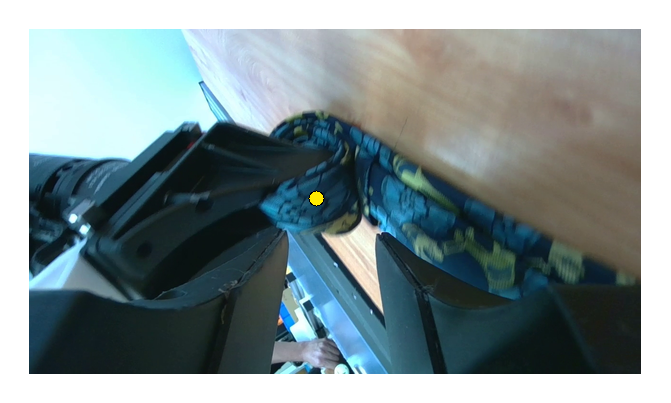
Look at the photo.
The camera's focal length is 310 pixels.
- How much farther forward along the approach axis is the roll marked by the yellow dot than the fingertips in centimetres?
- around 2.4 cm
